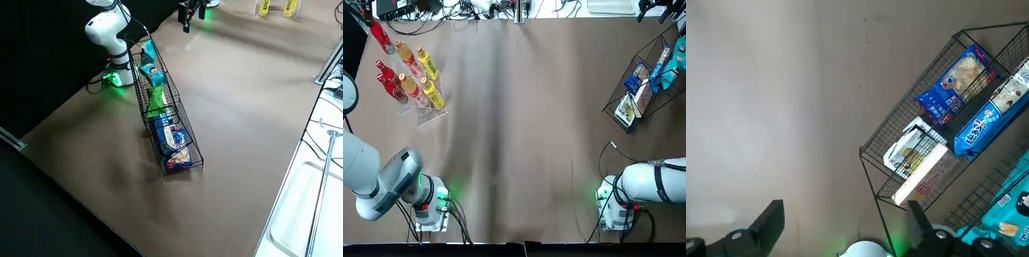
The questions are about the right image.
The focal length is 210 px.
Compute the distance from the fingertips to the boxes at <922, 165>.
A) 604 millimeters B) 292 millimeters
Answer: B) 292 millimeters
